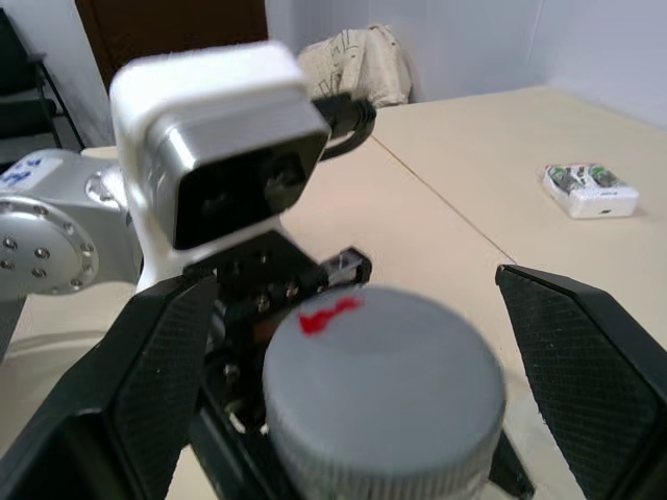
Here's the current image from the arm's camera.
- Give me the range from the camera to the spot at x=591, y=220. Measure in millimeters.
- Roughly 419 mm.
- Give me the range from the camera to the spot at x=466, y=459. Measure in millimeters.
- Roughly 68 mm.
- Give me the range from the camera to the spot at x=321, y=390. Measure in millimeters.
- Roughly 73 mm.
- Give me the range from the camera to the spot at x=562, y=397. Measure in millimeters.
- Roughly 75 mm.
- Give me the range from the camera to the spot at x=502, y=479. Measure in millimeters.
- Roughly 110 mm.
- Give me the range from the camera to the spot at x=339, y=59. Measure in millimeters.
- Roughly 1256 mm.
